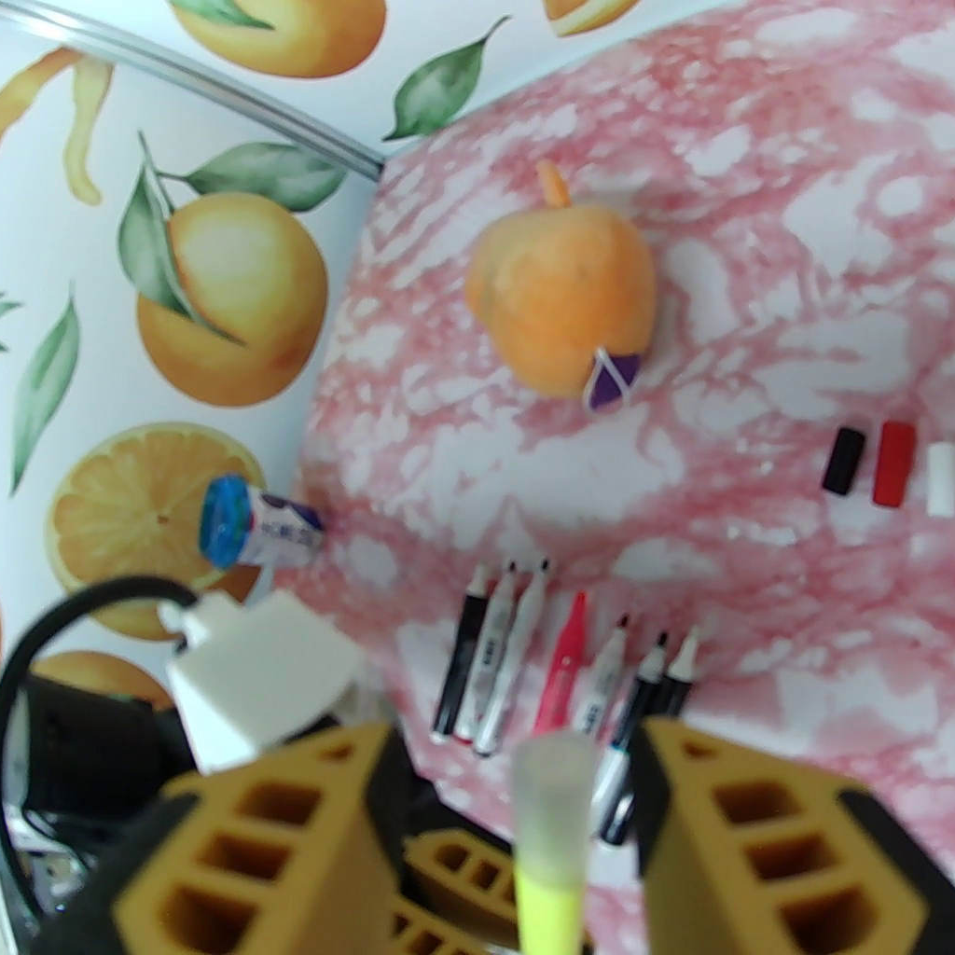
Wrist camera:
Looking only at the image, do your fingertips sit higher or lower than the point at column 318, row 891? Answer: higher
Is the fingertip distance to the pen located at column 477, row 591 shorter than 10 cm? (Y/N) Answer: N
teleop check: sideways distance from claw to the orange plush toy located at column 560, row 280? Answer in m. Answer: 0.02 m to the right
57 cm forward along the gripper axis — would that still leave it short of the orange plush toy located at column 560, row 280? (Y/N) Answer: N
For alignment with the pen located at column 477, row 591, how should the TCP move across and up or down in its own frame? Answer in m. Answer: 0.03 m to the left and 0.18 m down
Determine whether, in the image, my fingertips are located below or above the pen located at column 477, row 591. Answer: below
